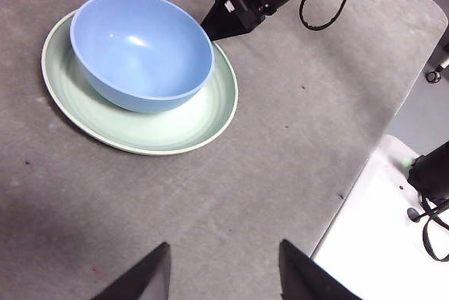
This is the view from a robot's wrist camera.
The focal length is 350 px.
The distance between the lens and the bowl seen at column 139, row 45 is 40.2 centimetres.
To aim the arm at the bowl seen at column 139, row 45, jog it 10.0 centimetres left and 5.9 centimetres up.
